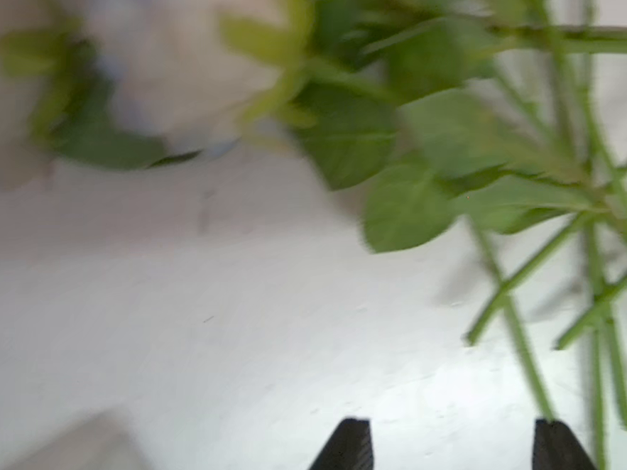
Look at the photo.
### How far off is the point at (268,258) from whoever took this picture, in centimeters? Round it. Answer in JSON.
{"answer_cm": 21}

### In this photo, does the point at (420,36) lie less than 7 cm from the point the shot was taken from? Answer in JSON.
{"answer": false}

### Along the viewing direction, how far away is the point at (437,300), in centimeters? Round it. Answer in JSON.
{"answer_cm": 22}

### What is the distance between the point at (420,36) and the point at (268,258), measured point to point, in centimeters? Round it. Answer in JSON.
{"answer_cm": 11}

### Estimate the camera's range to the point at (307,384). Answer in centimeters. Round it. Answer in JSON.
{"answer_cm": 22}

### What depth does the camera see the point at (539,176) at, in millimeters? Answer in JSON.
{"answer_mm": 160}

